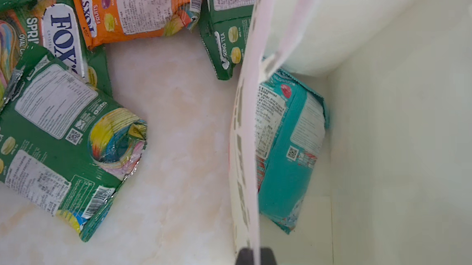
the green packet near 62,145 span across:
5.4 in
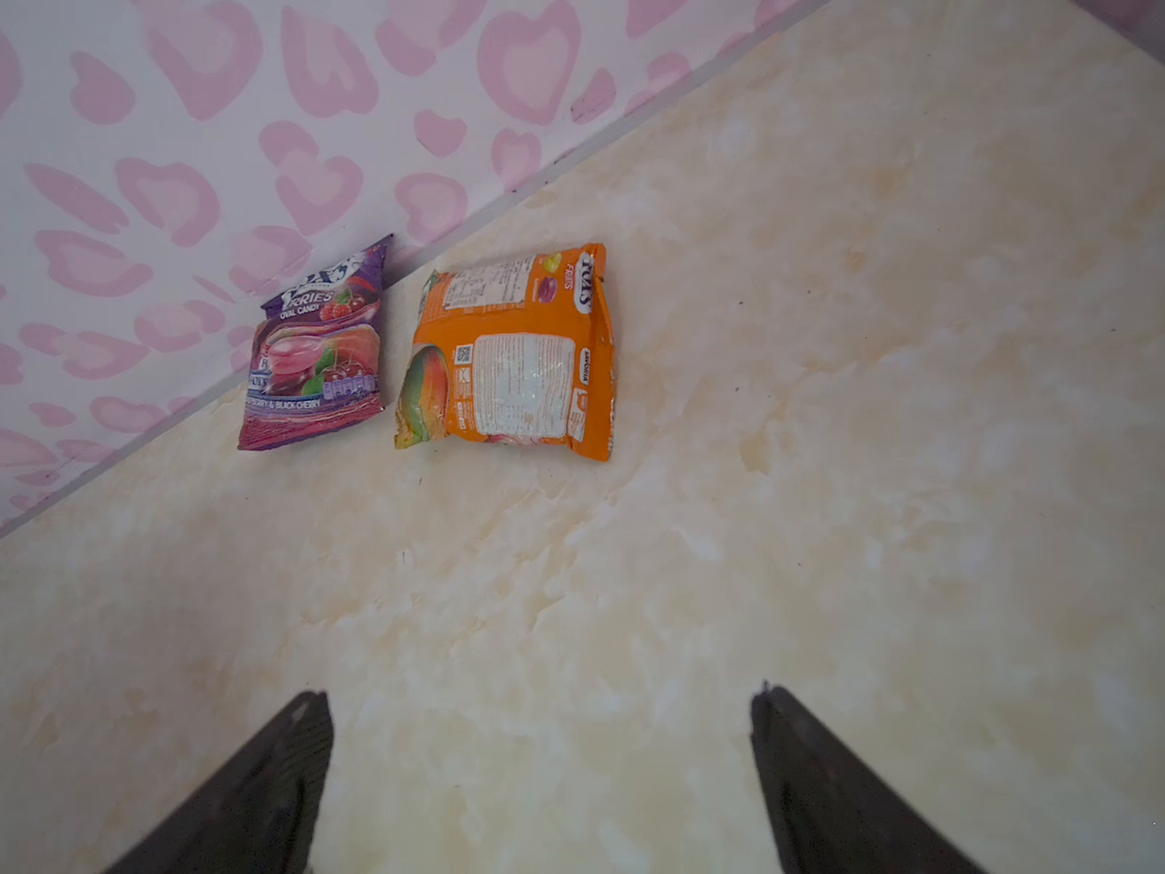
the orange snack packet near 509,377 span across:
5.1 in
